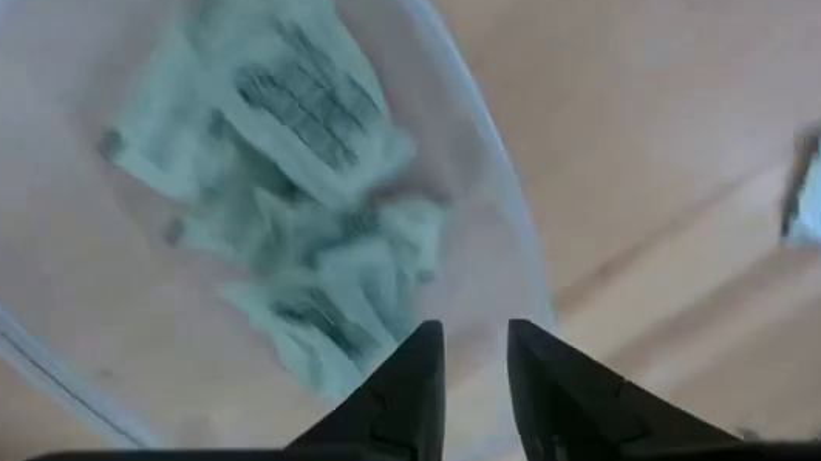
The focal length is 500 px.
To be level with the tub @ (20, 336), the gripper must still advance 2 centimetres.
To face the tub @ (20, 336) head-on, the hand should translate 12 centimetres left and 1 centimetre down.
